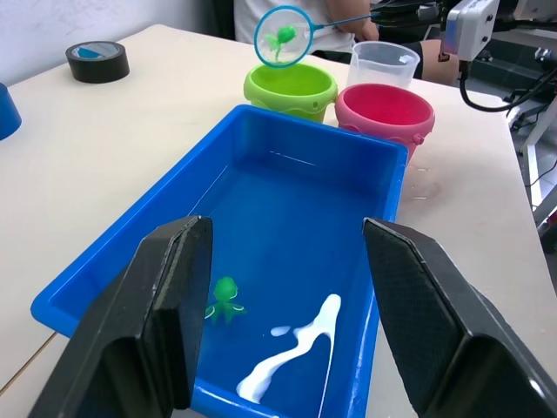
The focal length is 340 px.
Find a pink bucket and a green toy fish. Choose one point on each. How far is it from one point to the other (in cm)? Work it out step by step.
Pink bucket: pixel (381, 111), depth ~ 41.3 cm
Green toy fish: pixel (224, 292), depth ~ 25.0 cm
Offset in the image plane ~ 24.3 cm
Depth offset = 41.3 - 25.0 = 16.3 cm
Total distance = sqrt(offset in the image plane**2 + depth offset**2) = sqrt(24.3**2 + 16.3**2) = 29.3 cm
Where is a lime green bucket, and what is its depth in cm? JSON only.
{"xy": [289, 84], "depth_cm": 45.2}
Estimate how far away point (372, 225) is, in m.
0.09
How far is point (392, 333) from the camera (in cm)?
8.1
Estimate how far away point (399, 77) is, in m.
0.42
